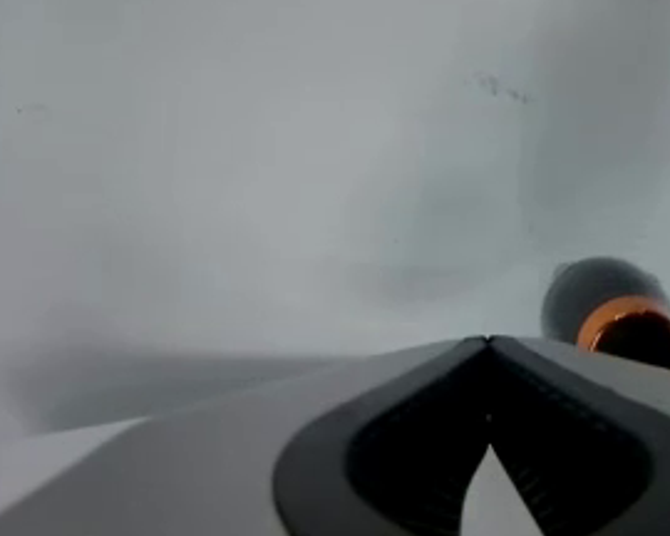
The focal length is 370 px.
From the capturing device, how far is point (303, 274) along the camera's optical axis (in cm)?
43.6

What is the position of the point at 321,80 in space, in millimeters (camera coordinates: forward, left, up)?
(346, 23, 177)

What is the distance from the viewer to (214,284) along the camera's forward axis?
448 mm

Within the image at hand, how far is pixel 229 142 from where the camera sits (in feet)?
1.248

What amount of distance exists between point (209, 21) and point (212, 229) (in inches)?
8.13

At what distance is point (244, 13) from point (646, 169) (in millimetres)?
511

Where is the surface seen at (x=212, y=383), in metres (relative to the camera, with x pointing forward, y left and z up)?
(0.510, 0.156, -0.144)

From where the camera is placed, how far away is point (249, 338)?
477mm

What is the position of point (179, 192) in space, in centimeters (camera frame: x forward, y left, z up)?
(40.7, 16.3, 7.1)

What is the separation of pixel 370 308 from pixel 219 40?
1.059 feet

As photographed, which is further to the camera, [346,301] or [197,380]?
[197,380]

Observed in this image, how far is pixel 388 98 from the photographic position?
0.348 meters

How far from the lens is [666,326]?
14.9 cm

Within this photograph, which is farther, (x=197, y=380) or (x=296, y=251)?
(x=197, y=380)

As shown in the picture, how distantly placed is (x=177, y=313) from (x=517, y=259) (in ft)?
1.317

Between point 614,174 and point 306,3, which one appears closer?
point 306,3

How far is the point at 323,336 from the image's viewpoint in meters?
0.470

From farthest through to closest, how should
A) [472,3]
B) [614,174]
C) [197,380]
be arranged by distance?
[197,380] > [614,174] > [472,3]

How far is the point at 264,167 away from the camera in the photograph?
0.388 m

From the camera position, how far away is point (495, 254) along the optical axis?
415 millimetres

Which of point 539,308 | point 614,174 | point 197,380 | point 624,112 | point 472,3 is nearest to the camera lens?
point 472,3

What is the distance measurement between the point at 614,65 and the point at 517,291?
1.019ft

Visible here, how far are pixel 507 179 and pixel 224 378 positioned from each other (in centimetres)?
41.7
